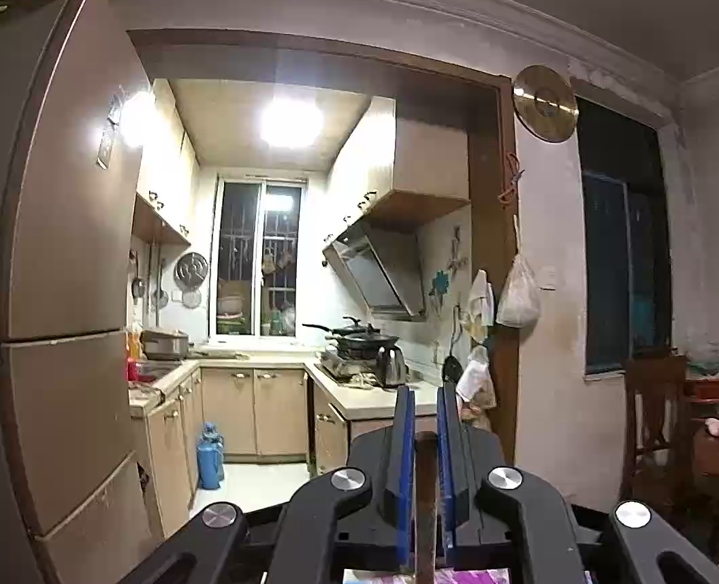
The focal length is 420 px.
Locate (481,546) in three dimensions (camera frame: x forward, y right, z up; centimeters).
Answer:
(6.1, 2.0, -4.5)

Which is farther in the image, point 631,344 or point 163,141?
point 163,141

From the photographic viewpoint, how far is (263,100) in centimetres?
224.5

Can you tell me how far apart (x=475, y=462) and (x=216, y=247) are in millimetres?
3584

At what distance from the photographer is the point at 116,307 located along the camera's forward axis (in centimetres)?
99.8

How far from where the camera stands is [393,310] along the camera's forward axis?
2538mm

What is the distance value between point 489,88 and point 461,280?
86.5cm

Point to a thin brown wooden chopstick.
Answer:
[423, 572]

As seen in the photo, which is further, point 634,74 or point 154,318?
point 154,318

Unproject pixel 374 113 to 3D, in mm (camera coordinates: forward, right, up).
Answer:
(2061, 56, 934)

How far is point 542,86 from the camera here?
1520 mm

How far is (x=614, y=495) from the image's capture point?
5.162ft

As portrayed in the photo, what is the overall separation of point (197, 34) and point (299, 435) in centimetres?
259.9

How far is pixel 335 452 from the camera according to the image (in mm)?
1853

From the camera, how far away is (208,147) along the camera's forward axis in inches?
114.30

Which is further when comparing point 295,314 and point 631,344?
point 295,314

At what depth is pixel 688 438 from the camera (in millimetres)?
1446

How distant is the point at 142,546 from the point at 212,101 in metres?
2.253
